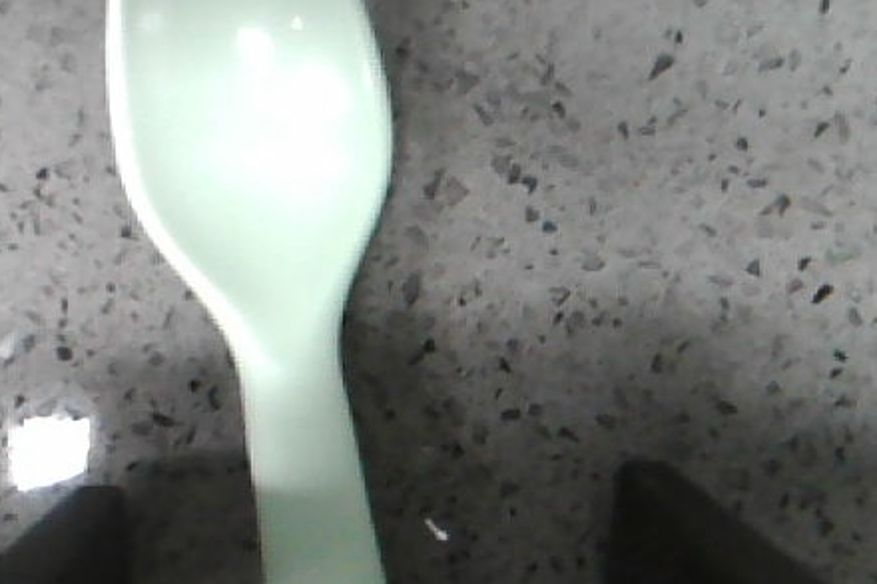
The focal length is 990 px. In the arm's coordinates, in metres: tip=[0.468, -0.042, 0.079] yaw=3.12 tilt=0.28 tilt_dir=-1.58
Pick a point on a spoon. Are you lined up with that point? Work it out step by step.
Spoon: pixel (248, 84)
Where the gripper would land: (366, 529)
Offset right in the picture ≈ -0.015 m
Offset up in the picture ≈ 0.054 m
Picture right, in the arm's axes = (cos(yaw), sin(yaw)) = (cos(3.12), sin(3.12)) = (-1.000, 0.022)
Picture up, in the arm's axes = (-sin(yaw), cos(yaw)) = (-0.022, -1.000)
Move = offset right × picture right + offset up × picture up = -0.015 × (-1.000, 0.022) + 0.054 × (-0.022, -1.000) = (0.014, -0.054) m
Target = tip + move = (0.468, -0.042) + (0.014, -0.054) = (0.482, -0.096) m
Distance to move = √(0.014² + (-0.054)²) = 0.056 m
Lined up (within 0.02 m)? 0.056 ≥ 0.02, so no
